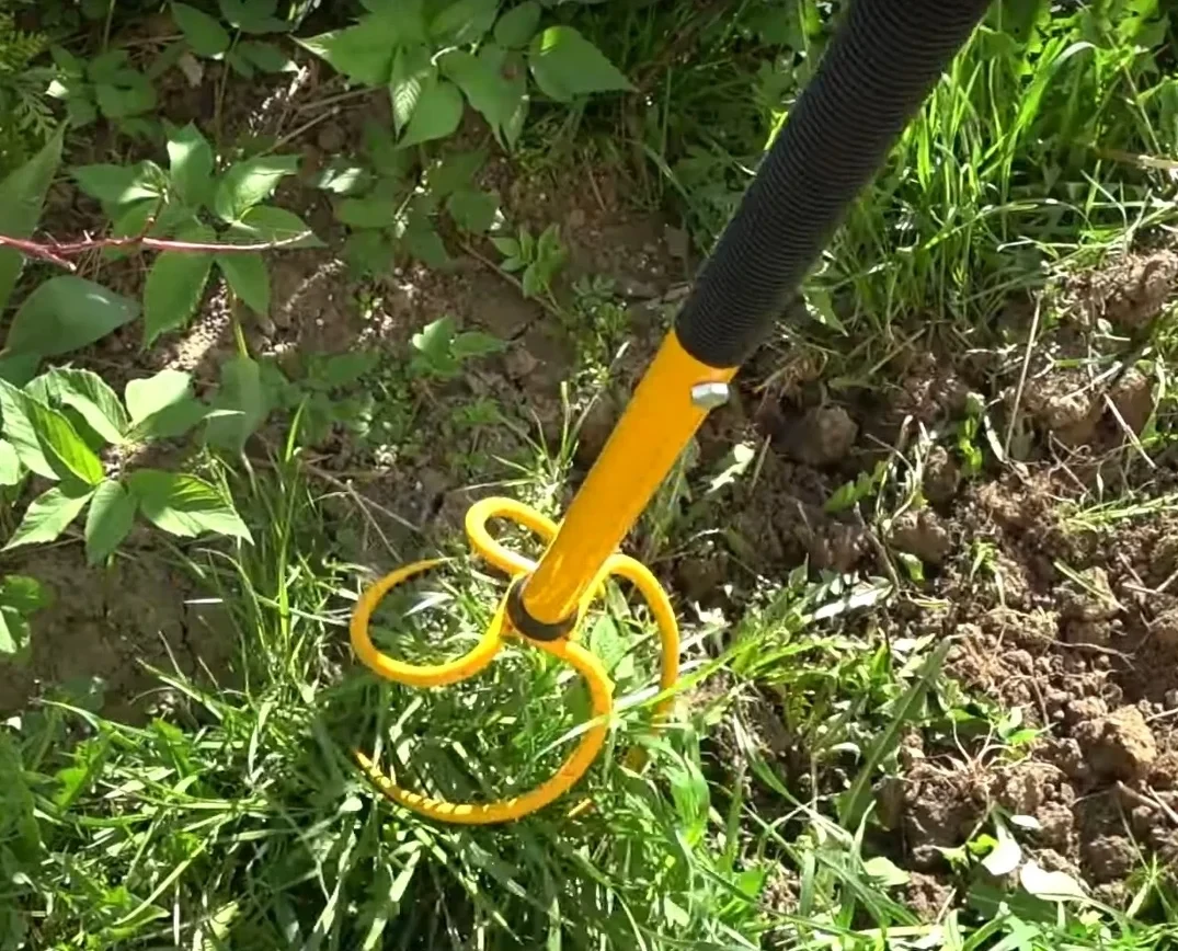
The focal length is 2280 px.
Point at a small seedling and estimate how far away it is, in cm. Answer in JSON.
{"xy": [199, 221], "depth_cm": 144.4}
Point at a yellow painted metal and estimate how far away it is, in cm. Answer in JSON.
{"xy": [492, 650], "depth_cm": 140.0}
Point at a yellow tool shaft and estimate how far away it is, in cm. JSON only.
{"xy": [622, 480], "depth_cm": 128.2}
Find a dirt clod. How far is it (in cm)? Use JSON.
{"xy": [1118, 744], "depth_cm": 152.3}
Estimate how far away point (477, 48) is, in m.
1.522
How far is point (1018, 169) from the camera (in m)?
1.676
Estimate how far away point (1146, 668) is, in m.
1.562
